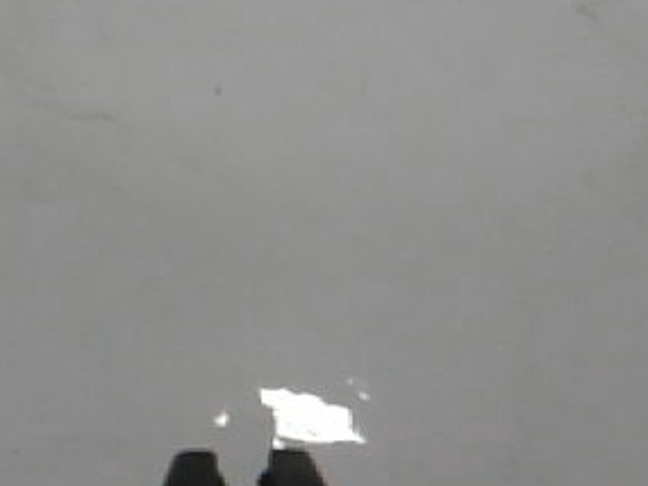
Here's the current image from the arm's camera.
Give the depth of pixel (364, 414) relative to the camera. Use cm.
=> I'd say 15.1 cm.
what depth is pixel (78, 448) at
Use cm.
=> It's about 14.6 cm away.
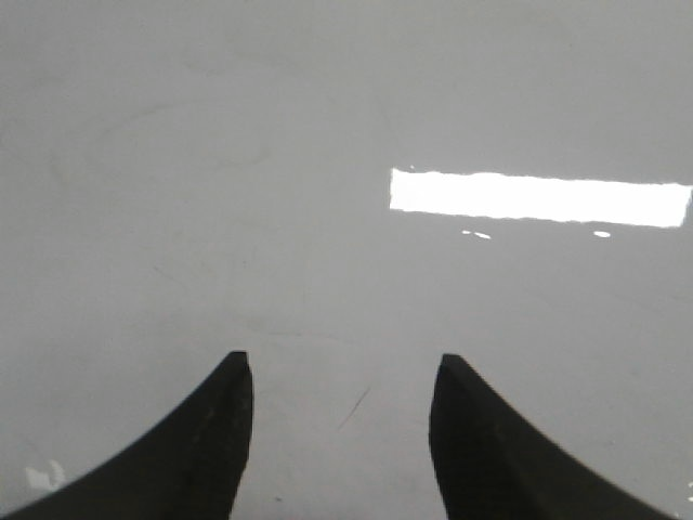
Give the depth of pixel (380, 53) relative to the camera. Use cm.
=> I'd say 25.0 cm.
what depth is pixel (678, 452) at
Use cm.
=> It's about 19.5 cm away.
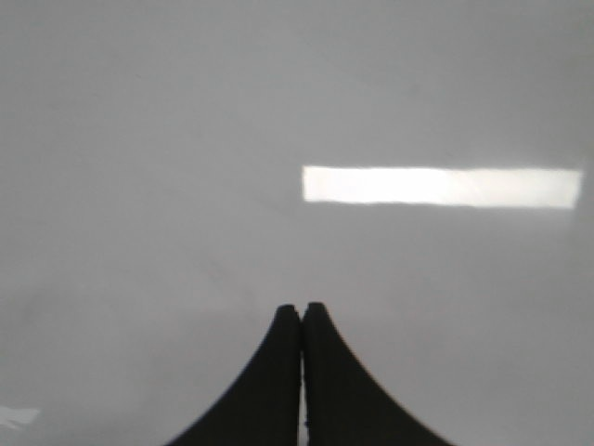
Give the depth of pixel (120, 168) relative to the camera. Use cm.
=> I'd say 23.1 cm.
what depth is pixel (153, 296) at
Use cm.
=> It's about 20.2 cm away.
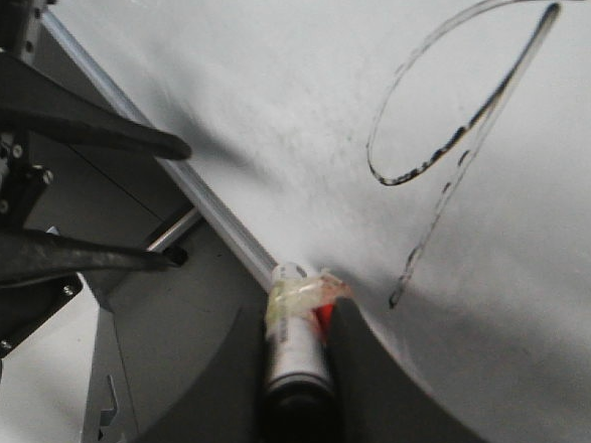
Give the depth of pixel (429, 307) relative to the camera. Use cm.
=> I'd say 20.6 cm.
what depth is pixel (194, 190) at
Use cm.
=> It's about 33.5 cm away.
